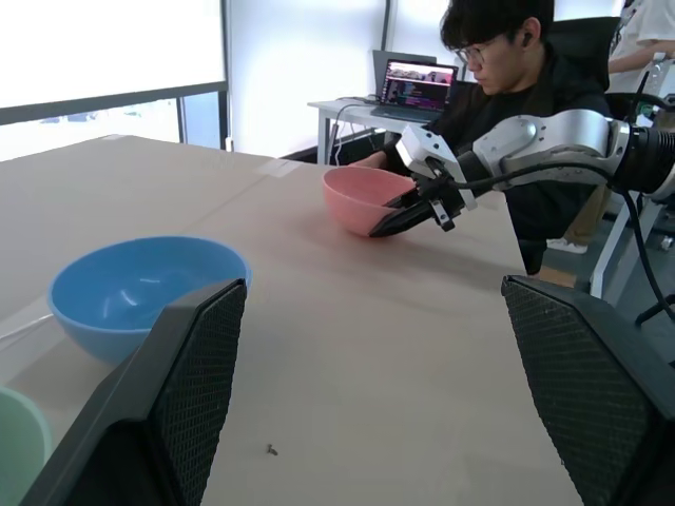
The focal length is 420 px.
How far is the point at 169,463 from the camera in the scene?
2.41 inches

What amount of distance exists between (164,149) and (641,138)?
777mm

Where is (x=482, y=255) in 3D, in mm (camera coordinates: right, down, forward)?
(167, 1, 480)

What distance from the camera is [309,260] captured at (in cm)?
44.5

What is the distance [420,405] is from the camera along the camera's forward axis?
280 millimetres

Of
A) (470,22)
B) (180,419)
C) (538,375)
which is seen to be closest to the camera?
(180,419)

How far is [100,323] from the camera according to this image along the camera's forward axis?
314mm

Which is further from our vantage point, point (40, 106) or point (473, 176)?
point (40, 106)

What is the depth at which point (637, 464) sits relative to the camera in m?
0.060

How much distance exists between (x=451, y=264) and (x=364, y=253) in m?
0.097

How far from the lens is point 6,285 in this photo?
1.230 feet

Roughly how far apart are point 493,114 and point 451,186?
2.013 feet

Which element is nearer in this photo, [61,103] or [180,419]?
[180,419]

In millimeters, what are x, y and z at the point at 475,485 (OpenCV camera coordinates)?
(78, 132, 234)

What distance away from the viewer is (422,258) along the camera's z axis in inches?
18.19

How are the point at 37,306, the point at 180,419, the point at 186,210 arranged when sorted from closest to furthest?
the point at 180,419
the point at 37,306
the point at 186,210

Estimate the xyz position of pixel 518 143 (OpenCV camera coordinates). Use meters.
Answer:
(0.179, -0.111, 0.410)

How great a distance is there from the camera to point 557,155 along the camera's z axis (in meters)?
0.396

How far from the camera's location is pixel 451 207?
0.430 m

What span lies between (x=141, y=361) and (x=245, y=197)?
1.829 ft

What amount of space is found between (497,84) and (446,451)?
2.846ft

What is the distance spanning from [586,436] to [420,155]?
14.44 inches

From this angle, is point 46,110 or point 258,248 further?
point 46,110
